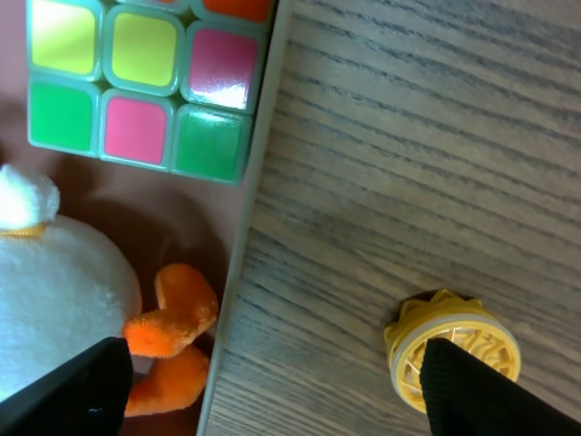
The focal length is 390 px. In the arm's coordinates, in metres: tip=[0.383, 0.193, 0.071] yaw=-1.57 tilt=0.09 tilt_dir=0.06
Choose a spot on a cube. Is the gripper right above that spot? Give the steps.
Cube: at (62, 98)
Going straight down, the gripper lands at: (271, 236)
Gap right in the picture: about -0.055 m
Gap up in the picture: about 0.059 m
Picture right, in the arm's axes = (cos(yaw), sin(yaw)) = (cos(-1.57), sin(-1.57)) = (0.001, -1.000)
Picture up, in the arm's axes = (-sin(yaw), cos(yaw)) = (1.000, 0.001)
Move = gap right * picture right + gap up * picture up = -0.055 * (0.001, -1.000) + 0.059 * (1.000, 0.001) = (0.059, 0.055) m
Target = tip + move = (0.383, 0.193) + (0.059, 0.055) = (0.442, 0.248) m
Distance to move = sqrt(0.059^2 + 0.055^2) = 0.081 m
Lined up (within 0.02 m)? 0.081 >= 0.02, so no
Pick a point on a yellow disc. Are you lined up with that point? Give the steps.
Yellow disc: at (452, 319)
Going straight down, the gripper lands at: (271, 236)
Gap right in the picture: about 0.072 m
Gap up in the picture: about -0.025 m
Picture right, in the arm's axes = (cos(yaw), sin(yaw)) = (cos(-1.57), sin(-1.57)) = (0.001, -1.000)
Picture up, in the arm's axes = (-sin(yaw), cos(yaw)) = (1.000, 0.001)
Move = gap right * picture right + gap up * picture up = 0.072 * (0.001, -1.000) + (-0.025) * (1.000, 0.001) = (-0.025, -0.072) m
Target = tip + move = (0.383, 0.193) + (-0.025, -0.072) = (0.358, 0.121) m
Distance to move = sqrt((-0.025)^2 + (-0.072)^2) = 0.076 m
Lined up (within 0.02 m)? 0.076 >= 0.02, so no
